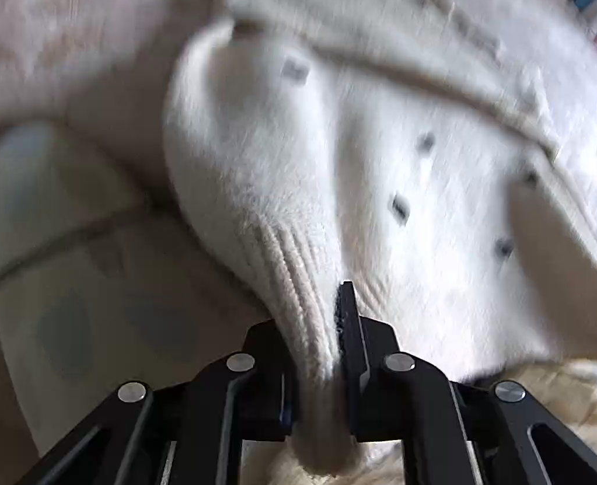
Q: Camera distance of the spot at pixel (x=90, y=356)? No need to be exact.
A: 185 millimetres.
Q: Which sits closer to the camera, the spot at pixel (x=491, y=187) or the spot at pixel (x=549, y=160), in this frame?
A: The spot at pixel (x=491, y=187).
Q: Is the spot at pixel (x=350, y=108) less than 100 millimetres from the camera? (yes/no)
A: No.
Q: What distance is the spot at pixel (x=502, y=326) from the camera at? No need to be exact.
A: 247 millimetres.
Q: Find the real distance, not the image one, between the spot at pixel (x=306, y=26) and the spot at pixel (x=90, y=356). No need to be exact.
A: 307 millimetres.
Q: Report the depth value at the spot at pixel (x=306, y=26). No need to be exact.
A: 278 millimetres.
